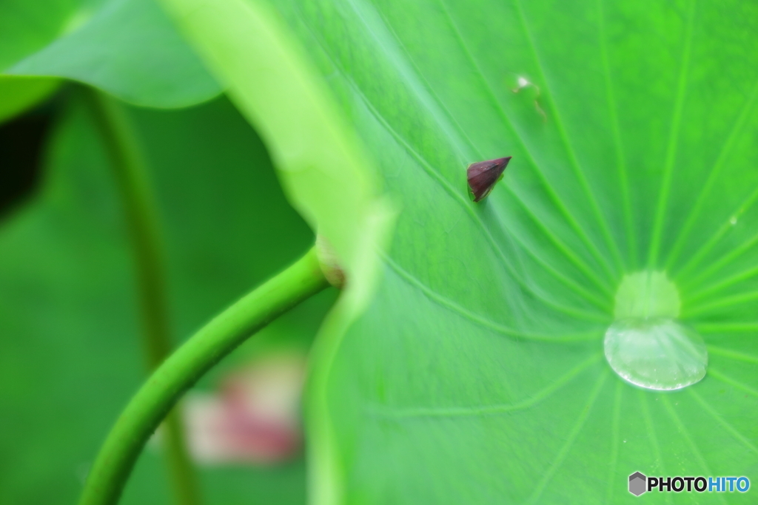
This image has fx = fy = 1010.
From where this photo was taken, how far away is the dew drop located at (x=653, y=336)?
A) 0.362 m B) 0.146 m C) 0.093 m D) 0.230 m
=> D)
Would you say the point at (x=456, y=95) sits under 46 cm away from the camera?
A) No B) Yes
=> B)
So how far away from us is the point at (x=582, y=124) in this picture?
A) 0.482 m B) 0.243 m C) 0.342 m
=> B)
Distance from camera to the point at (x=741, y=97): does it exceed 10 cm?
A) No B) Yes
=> B)
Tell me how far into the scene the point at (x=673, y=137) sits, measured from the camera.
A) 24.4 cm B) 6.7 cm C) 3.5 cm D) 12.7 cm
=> A)
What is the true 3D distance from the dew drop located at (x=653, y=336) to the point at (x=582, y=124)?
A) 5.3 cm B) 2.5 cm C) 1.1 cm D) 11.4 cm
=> A)
